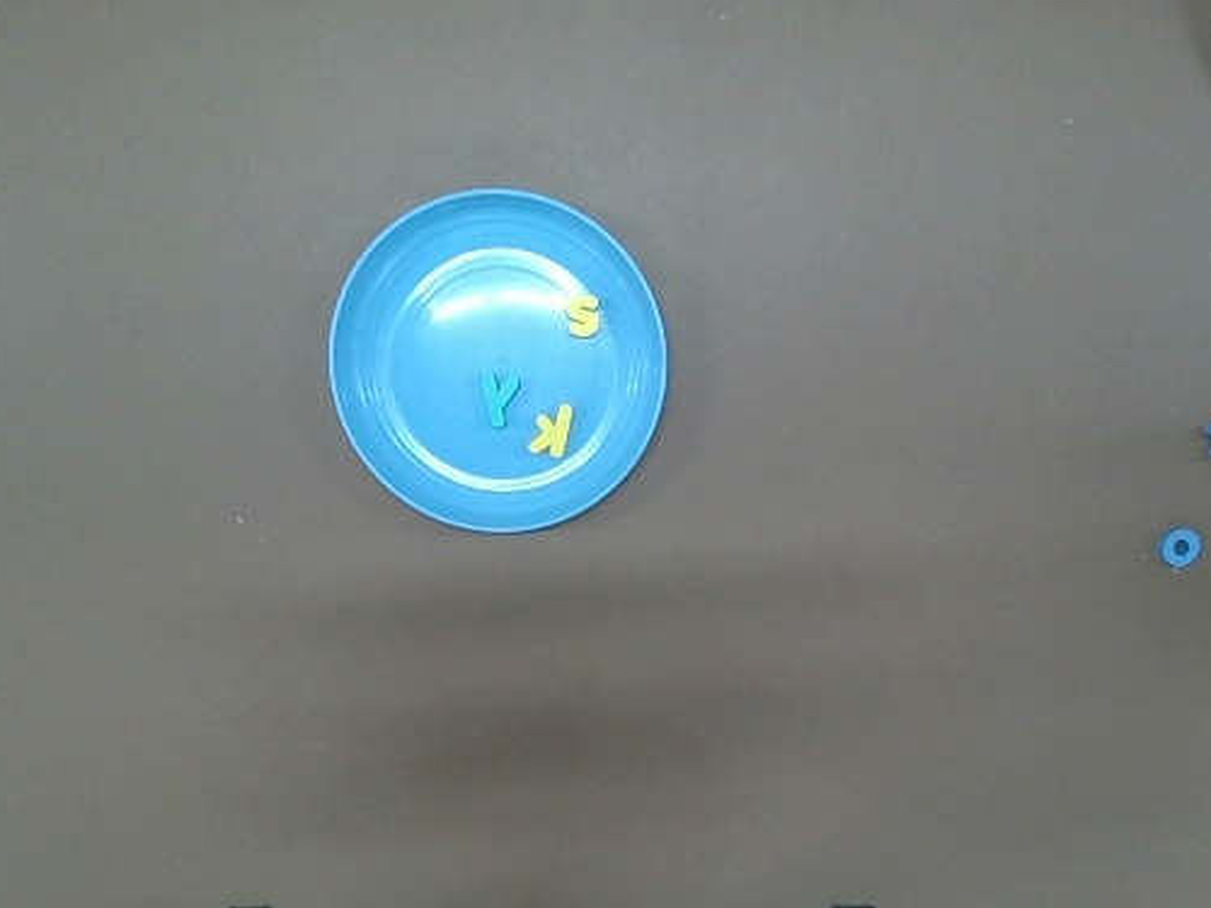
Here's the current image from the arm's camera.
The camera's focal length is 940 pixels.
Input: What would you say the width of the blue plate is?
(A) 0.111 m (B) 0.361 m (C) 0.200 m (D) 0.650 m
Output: C
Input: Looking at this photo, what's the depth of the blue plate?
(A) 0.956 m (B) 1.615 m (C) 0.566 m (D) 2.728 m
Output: C
